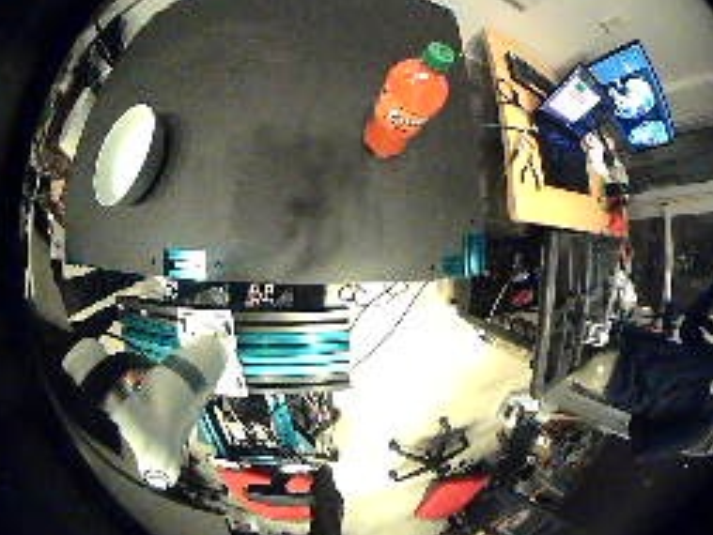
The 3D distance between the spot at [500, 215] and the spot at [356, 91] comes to 1075 millimetres.
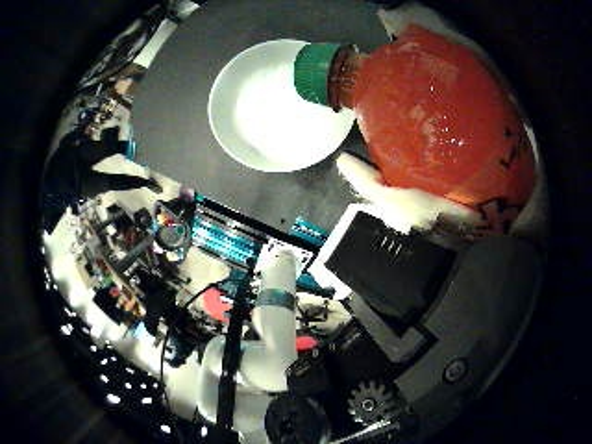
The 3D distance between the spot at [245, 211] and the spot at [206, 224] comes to 189 millimetres.
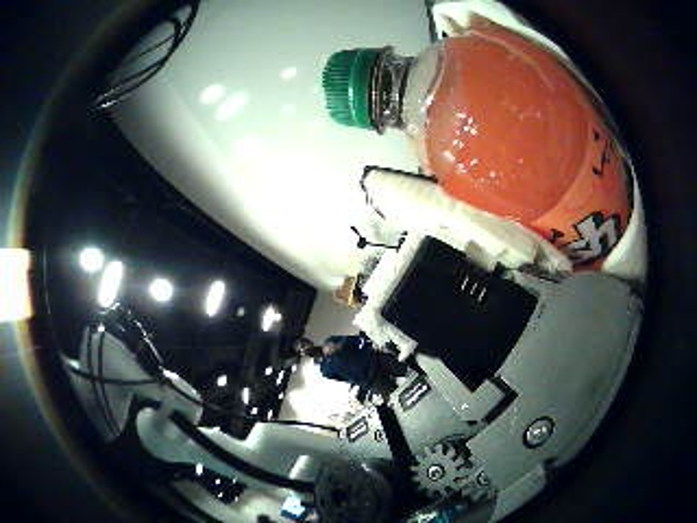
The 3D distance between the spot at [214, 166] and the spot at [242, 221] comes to 1140 millimetres.
